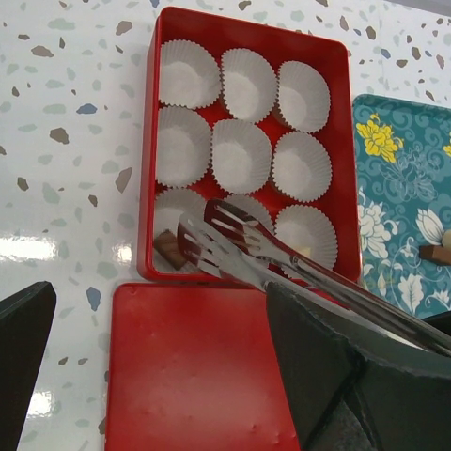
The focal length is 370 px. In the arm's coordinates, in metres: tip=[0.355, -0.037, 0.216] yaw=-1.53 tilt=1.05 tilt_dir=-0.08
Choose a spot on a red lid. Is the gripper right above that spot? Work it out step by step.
Red lid: at (194, 380)
Going straight down, the gripper lands at: (120, 296)
Offset right in the image ≈ 0.073 m
Offset up in the image ≈ -0.078 m
Image right, in the arm's axes = (cos(yaw), sin(yaw)) = (cos(-1.53), sin(-1.53)) = (0.041, -0.999)
Image up, in the arm's axes = (-sin(yaw), cos(yaw)) = (0.999, 0.041)
Move = offset right × image right + offset up × image up = 0.073 × (0.041, -0.999) + (-0.078) × (0.999, 0.041) = (-0.075, -0.076) m
Goal = tip + move = (0.355, -0.037) + (-0.075, -0.076) = (0.280, -0.113) m
Length of the move = √((-0.075)² + (-0.076)²) = 0.107 m
Lined up (within 0.02 m)? 0.107 ≥ 0.02, so no
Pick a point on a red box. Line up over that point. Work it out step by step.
Red box: at (217, 33)
Going straight down, the gripper lands at: (120, 296)
Offset right in the image ≈ 0.084 m
Offset up in the image ≈ 0.260 m
Image right, in the arm's axes = (cos(yaw), sin(yaw)) = (cos(-1.53), sin(-1.53)) = (0.041, -0.999)
Image up, in the arm's axes = (-sin(yaw), cos(yaw)) = (0.999, 0.041)
Move = offset right × image right + offset up × image up = 0.084 × (0.041, -0.999) + 0.260 × (0.999, 0.041) = (0.263, -0.073) m
Goal = tip + move = (0.355, -0.037) + (0.263, -0.073) = (0.618, -0.110) m
Length of the move = √(0.263² + (-0.073)²) = 0.273 m
Lined up before moving (within 0.02 m)? 0.273 ≥ 0.02, so no
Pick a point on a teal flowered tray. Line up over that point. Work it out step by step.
Teal flowered tray: at (413, 147)
Going straight down, the gripper lands at: (120, 296)
Offset right in the image ≈ 0.354 m
Offset up in the image ≈ 0.183 m
Image right, in the arm's axes = (cos(yaw), sin(yaw)) = (cos(-1.53), sin(-1.53)) = (0.041, -0.999)
Image up, in the arm's axes = (-sin(yaw), cos(yaw)) = (0.999, 0.041)
Move = offset right × image right + offset up × image up = 0.354 × (0.041, -0.999) + 0.183 × (0.999, 0.041) = (0.197, -0.346) m
Goal = tip + move = (0.355, -0.037) + (0.197, -0.346) = (0.552, -0.383) m
Length of the move = √(0.197² + (-0.346)²) = 0.398 m
Lined up before moving (within 0.02 m)? 0.398 ≥ 0.02, so no
